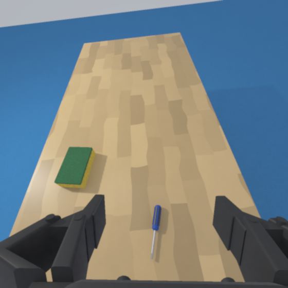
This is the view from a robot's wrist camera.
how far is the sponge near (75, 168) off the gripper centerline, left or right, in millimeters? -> 202 mm to the left, more or less.
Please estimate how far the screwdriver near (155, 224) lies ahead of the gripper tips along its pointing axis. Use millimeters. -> Something like 197 mm.
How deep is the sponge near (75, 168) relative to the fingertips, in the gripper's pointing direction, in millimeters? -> I'd say 296 mm.
